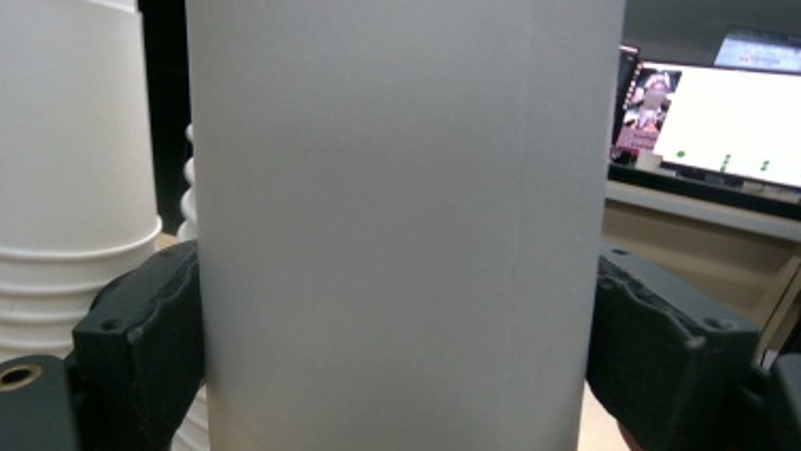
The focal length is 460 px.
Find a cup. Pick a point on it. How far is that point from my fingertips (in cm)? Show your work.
Where the fingertips would meet: pixel (385, 266), depth ≈ 11.2 cm
Cup: pixel (400, 198), depth ≈ 5.8 cm
Ahead = object depth - fingertip depth = 5.8 - 11.2 = -5.4 cm
Right of the fingertips ≈ -0.2 cm
Down from the fingertips ≈ -1.2 cm
Total distance = √(ahead² + right² + down²) = √((-5.4)² + (-0.2)² + (-1.2)²) = 5.5 cm
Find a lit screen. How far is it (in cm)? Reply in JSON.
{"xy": [719, 122], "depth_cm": 159.6}
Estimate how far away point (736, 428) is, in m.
0.062
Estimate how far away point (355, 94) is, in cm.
5.5
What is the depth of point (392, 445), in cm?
6.5
